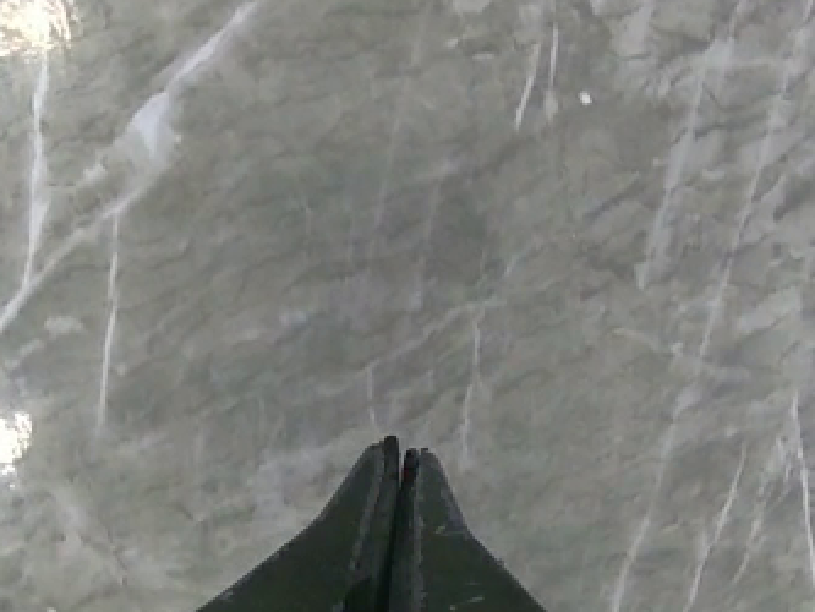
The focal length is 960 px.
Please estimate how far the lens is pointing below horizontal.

~72 deg

